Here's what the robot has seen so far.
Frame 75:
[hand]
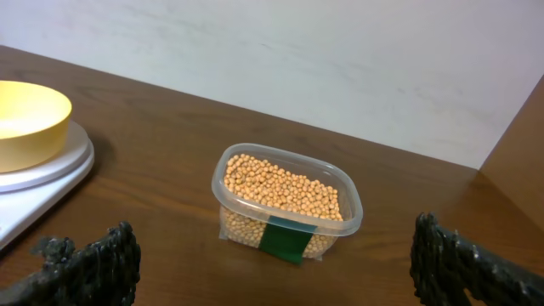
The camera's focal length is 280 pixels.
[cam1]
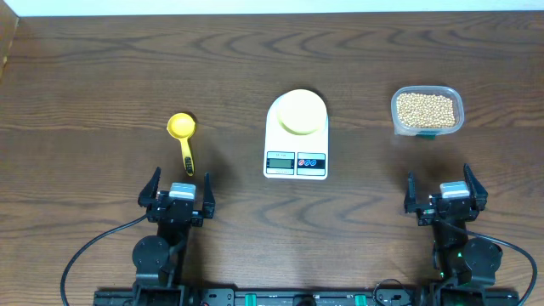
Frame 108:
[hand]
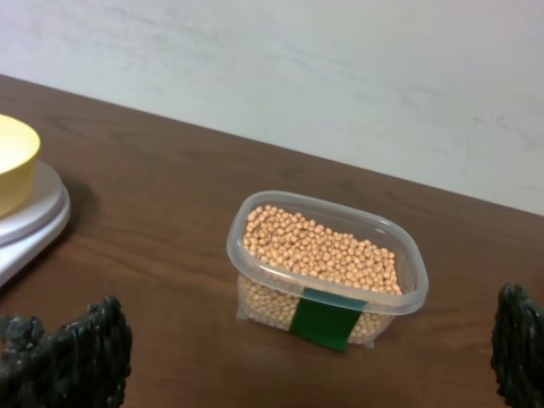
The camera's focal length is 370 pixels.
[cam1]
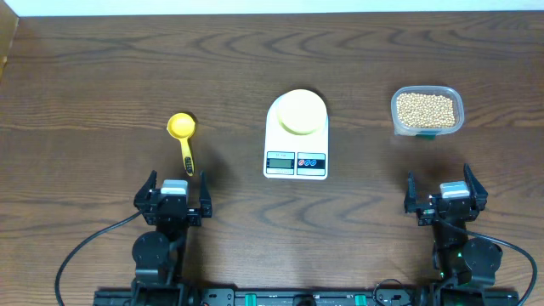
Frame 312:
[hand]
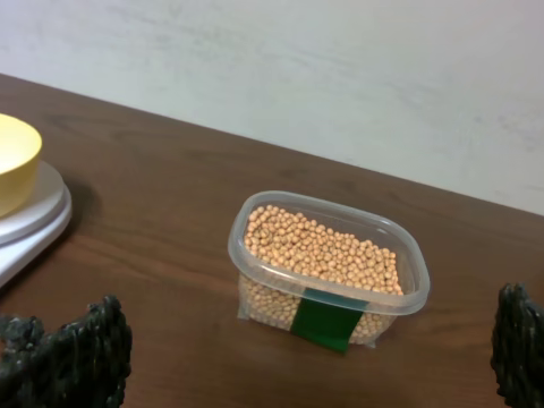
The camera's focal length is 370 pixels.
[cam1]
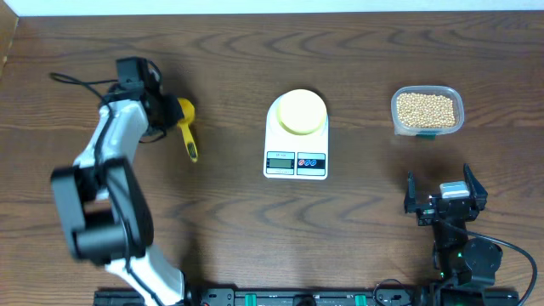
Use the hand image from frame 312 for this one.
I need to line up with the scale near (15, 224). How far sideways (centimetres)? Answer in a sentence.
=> The horizontal offset in the image from the tool tip to the scale near (15, 224) is 21.7 cm left.
